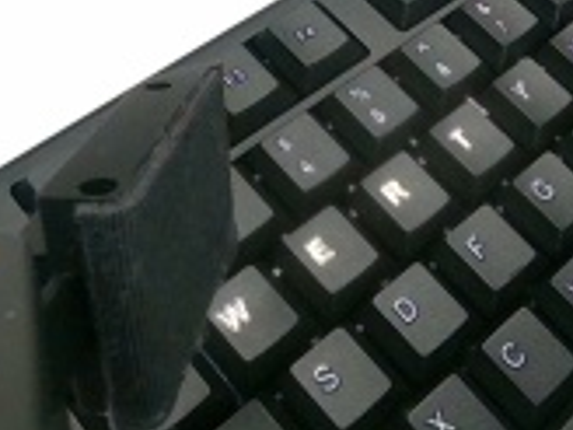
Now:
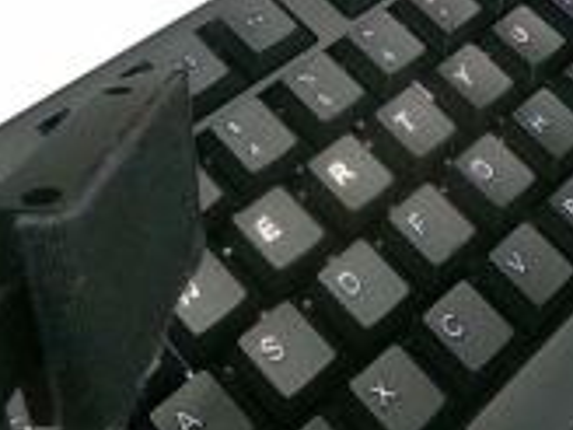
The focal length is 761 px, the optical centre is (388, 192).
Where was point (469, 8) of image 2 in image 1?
[526, 20]
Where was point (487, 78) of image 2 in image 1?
[545, 93]
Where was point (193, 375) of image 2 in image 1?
[244, 404]
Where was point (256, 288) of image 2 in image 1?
[309, 312]
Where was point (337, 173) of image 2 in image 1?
[391, 192]
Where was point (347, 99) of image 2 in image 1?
[401, 115]
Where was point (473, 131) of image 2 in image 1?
[532, 149]
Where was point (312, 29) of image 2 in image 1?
[364, 43]
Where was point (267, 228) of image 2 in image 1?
[319, 250]
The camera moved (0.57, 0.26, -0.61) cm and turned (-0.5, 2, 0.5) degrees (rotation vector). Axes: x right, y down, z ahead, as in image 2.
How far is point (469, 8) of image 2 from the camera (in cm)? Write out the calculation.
Same point in image 1: (526, 20)
Lens distortion: small
Corrected for the turn = (526, 20) rotated by (0.5, -2, -0.5) degrees = (497, 13)
Shift in x = 497 − 469 = 28 px
Pixels from centre = 497 − 388 = 109 px
Depth = (focal length × move right − pixels from centre × move ahead) / shift = (761 × 0.57 − 109 × (-0.61)) / 28 = (433.77 − (-66.49)) / 28 = 500.26 / 28 = 17.9 cm
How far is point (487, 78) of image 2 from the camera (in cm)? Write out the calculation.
Same point in image 1: (545, 93)
Lens distortion: small
Corrected for the turn = (545, 93) rotated by (0.5, -2, -0.5) degrees = (517, 86)
Shift in x = 517 − 487 = 30 px
Pixels from centre = 517 − 388 = 129 px
Depth = (focal length × move right − pixels from centre × move ahead) / shift = (761 × 0.57 − 129 × (-0.61)) / 30 = (433.77 − (-78.69)) / 30 = 512.46 / 30 = 17.1 cm
